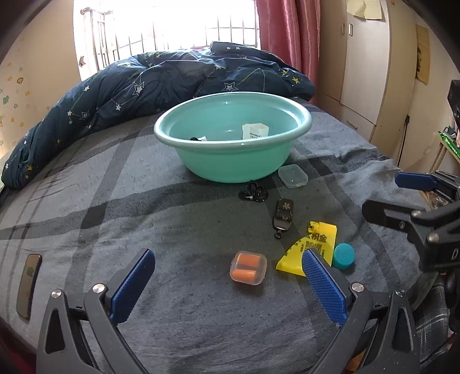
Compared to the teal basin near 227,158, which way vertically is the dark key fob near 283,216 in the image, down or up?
down
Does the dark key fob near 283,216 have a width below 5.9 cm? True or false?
true
